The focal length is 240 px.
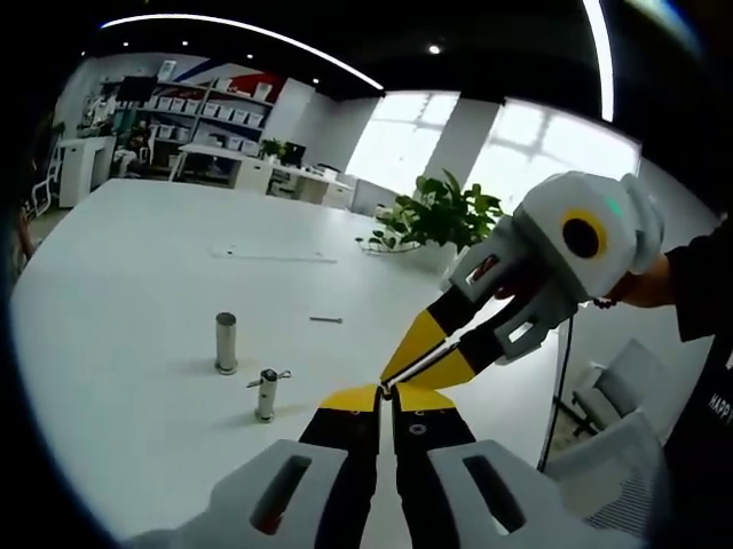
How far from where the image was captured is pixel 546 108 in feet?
5.947

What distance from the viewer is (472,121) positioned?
98.00 inches

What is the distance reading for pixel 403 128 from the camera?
340.7 cm

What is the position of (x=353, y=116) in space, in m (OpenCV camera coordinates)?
(-0.589, -3.495, 4.343)

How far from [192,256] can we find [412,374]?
16.23 inches

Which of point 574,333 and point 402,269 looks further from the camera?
point 574,333

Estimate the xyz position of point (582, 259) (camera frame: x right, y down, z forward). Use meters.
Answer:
(0.104, -0.010, 0.093)

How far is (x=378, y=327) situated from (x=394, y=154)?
3735 mm

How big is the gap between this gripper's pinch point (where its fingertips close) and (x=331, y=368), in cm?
17.9

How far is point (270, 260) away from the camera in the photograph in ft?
1.477

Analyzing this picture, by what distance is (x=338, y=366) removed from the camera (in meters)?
0.284

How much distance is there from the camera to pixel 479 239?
2.531 ft

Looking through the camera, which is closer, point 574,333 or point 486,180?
point 574,333

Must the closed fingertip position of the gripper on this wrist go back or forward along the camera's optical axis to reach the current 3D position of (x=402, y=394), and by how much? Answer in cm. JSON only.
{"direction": "back", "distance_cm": 1.8}

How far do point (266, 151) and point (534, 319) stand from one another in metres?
3.623

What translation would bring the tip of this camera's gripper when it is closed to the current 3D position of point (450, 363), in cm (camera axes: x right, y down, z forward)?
(3.6, -1.1, 1.1)

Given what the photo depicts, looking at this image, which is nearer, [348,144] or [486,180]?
[486,180]

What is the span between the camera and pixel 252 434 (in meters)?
0.157

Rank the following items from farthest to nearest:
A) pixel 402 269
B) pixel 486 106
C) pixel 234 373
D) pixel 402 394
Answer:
pixel 486 106, pixel 402 269, pixel 234 373, pixel 402 394

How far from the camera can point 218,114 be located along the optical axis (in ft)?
10.171

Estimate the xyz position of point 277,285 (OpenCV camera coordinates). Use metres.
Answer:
(-0.174, 0.011, 0.384)

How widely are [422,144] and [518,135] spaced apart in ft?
4.739

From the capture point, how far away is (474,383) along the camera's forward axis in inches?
14.08

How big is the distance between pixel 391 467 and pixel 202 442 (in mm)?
172

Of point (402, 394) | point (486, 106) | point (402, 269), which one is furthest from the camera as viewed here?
point (486, 106)

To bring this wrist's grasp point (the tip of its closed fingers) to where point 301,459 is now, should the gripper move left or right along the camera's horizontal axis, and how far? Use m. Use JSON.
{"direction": "left", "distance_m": 0.026}

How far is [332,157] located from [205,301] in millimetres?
5187
